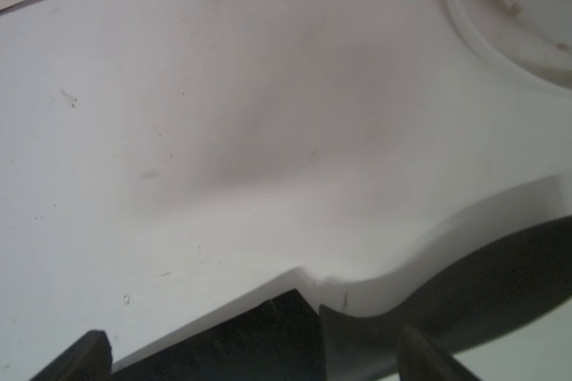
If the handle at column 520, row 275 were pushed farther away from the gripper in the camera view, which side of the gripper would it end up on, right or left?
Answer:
right
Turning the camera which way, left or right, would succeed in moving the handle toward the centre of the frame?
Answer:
right
